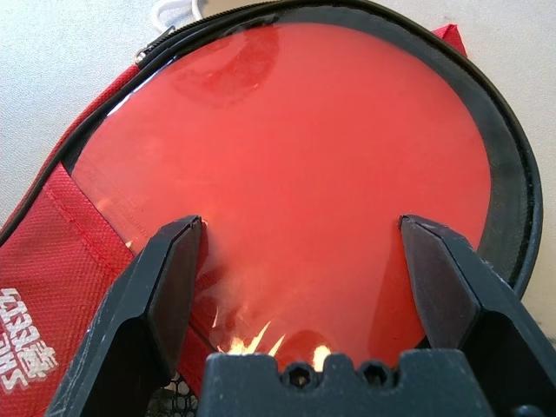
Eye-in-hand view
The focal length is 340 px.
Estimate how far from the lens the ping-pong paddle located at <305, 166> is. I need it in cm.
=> 13.4 cm
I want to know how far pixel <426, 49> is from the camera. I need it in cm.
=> 16.1 cm
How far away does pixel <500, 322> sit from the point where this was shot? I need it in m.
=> 0.072 m
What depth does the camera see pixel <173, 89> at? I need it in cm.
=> 14.8 cm
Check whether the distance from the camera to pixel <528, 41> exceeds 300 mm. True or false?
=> False
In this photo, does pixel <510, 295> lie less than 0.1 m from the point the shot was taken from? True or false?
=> True
